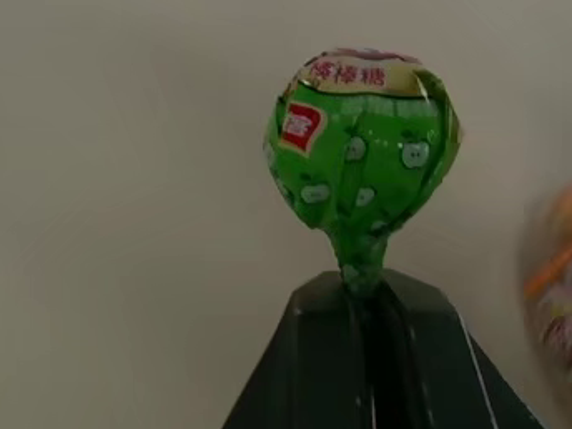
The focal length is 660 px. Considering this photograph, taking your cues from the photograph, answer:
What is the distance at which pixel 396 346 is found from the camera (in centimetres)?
7.3

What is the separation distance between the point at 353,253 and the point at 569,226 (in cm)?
14.9

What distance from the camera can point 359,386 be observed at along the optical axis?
6.6cm

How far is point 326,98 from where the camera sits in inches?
3.33

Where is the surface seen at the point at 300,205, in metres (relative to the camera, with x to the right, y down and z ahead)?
(0.002, -0.001, 0.088)

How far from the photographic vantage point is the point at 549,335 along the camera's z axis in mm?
203

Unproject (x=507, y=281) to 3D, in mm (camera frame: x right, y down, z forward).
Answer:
(76, 23, 224)

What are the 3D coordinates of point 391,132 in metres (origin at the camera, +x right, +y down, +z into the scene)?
(0.013, -0.010, 0.083)

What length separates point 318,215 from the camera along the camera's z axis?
87 mm

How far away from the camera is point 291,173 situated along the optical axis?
87mm

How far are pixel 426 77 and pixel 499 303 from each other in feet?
0.492

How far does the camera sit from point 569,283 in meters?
0.200

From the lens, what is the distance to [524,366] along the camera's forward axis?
0.213 meters

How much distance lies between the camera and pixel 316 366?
69 mm
